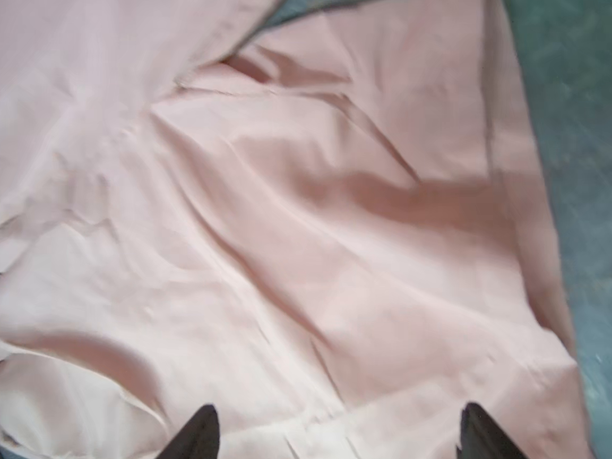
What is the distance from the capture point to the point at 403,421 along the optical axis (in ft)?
0.689

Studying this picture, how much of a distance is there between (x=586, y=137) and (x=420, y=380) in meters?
0.155

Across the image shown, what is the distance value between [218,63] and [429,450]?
0.872 feet

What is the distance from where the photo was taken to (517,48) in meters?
0.182

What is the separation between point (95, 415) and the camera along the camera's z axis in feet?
1.009

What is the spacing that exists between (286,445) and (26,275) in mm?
253

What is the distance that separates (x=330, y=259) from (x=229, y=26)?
0.530 ft

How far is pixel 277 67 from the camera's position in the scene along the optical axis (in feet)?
0.767

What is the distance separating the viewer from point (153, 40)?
267 millimetres

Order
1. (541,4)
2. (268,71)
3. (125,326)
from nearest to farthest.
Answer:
(541,4), (268,71), (125,326)

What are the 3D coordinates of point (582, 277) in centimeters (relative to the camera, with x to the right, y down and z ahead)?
(14.6, 2.4, 17.8)

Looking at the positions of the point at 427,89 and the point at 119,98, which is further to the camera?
the point at 119,98

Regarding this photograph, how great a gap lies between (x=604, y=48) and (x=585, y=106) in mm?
28

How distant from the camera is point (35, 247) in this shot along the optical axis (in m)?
0.321

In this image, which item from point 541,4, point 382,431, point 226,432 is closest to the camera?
point 541,4

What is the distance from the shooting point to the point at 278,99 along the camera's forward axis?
0.234 metres

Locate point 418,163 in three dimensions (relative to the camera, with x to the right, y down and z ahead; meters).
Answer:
(0.066, -0.036, 0.204)

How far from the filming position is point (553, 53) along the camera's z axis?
17.6cm

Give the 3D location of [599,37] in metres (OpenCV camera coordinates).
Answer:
(0.149, -0.091, 0.168)

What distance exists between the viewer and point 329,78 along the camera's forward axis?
0.221 meters

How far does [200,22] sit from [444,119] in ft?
0.580

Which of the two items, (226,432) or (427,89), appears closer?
(427,89)

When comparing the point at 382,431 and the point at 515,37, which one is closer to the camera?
the point at 515,37
